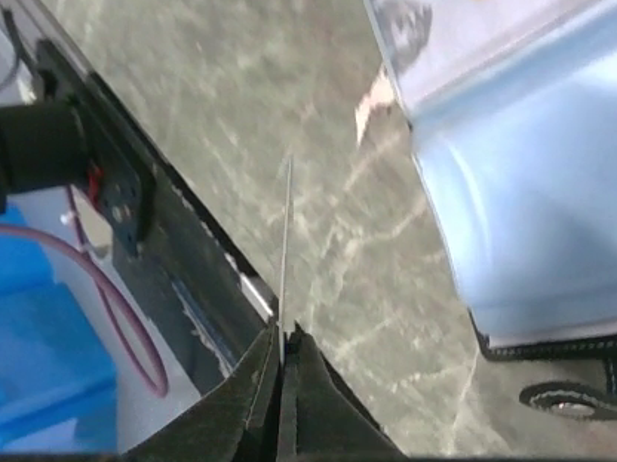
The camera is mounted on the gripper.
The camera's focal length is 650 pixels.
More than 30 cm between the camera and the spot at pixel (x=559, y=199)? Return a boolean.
False

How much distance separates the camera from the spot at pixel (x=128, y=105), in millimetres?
Approximately 424 mm

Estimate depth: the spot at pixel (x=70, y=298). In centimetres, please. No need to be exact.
Approximately 61 cm

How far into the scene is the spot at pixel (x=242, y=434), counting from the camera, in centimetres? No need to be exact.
Approximately 8 cm

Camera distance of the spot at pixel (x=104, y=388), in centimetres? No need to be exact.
Approximately 56 cm

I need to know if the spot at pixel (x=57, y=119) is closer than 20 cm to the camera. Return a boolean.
False

